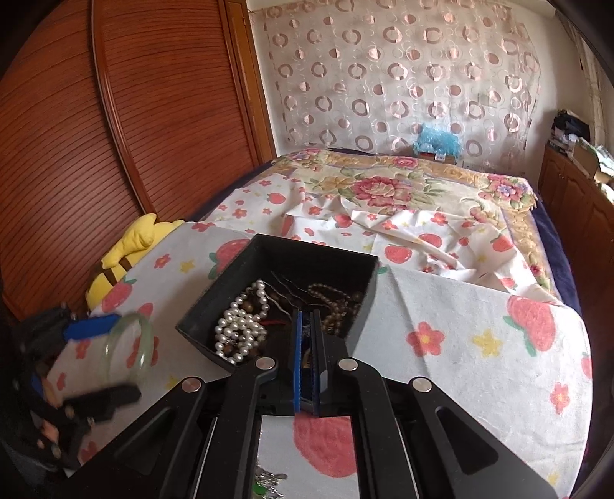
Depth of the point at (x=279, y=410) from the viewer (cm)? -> about 6.5 centimetres
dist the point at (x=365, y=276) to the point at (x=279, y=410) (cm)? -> about 15.0 centimetres
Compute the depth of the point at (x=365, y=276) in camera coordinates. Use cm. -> about 19.9 centimetres
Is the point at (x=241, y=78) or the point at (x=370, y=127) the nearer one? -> the point at (x=241, y=78)
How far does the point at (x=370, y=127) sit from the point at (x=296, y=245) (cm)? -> about 188.6 centimetres
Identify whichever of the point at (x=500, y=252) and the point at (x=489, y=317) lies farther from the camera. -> the point at (x=500, y=252)
